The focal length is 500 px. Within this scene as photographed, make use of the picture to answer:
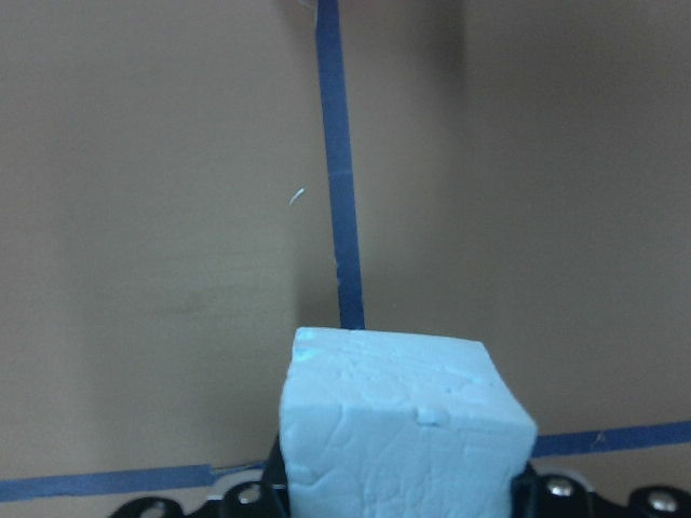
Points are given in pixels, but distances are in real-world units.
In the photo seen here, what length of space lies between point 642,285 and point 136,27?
8.92 inches

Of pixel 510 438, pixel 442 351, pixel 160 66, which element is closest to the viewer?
pixel 510 438

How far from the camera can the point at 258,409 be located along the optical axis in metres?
0.209

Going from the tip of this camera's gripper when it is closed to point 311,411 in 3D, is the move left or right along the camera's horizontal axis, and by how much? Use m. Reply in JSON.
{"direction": "left", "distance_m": 0.021}

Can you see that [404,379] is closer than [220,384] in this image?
Yes

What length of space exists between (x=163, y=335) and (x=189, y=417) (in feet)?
0.119

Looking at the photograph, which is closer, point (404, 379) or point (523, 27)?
point (404, 379)

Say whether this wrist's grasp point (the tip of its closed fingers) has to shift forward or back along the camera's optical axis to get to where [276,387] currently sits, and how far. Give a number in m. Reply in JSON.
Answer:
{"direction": "forward", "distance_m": 0.048}

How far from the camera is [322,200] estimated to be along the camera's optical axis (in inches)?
7.89

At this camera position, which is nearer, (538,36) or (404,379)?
(404,379)

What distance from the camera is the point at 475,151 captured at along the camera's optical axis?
19.9cm

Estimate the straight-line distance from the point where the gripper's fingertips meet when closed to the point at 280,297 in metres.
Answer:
0.073

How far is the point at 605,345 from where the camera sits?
0.209 metres

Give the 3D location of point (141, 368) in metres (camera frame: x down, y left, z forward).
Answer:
(0.044, 0.085, 0.206)

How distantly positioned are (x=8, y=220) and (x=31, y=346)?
0.170 feet

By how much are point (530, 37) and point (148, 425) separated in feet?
0.722

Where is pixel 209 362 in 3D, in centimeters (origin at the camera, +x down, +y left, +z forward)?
(4.2, 5.7, 20.7)

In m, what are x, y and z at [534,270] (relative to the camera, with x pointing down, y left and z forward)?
(0.004, -0.076, 0.205)

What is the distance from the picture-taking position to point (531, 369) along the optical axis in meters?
0.210

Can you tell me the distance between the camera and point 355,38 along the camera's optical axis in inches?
7.63

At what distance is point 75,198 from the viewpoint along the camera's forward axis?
7.80 inches

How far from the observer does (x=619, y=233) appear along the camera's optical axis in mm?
204

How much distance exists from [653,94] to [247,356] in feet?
0.638

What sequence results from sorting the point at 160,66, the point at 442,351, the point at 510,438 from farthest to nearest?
1. the point at 160,66
2. the point at 442,351
3. the point at 510,438

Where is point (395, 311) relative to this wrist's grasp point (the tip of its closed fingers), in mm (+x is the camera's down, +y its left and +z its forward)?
(-37, -7, 46)

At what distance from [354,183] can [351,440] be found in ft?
0.358

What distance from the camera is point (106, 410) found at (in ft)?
0.681
